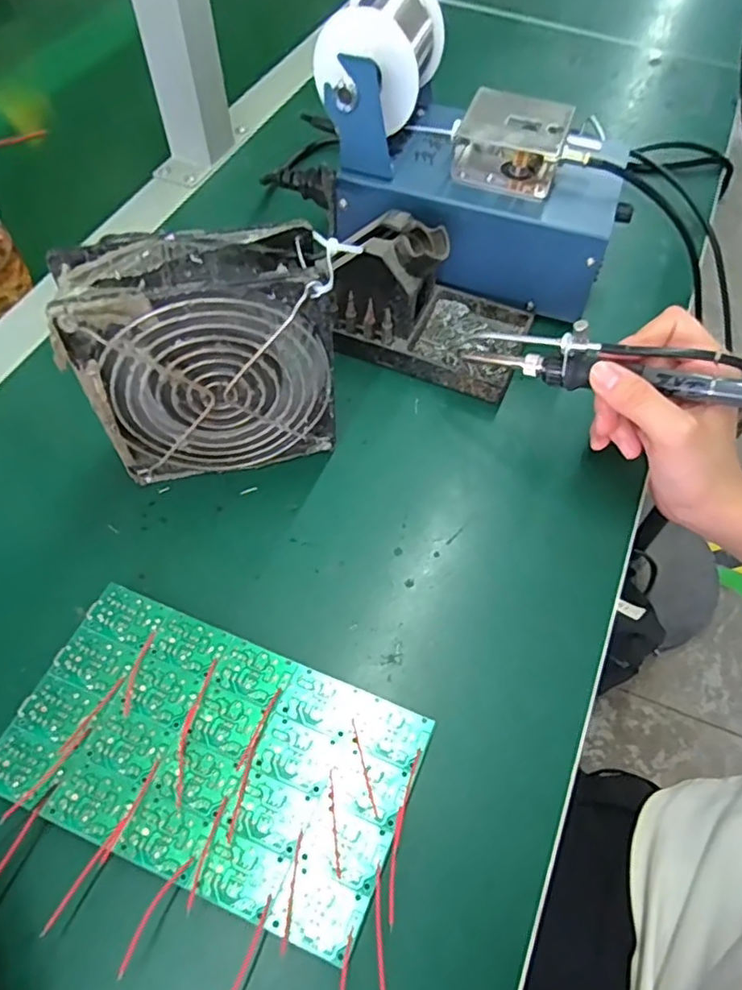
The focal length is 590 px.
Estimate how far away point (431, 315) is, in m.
0.34
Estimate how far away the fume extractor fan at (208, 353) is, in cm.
31.0
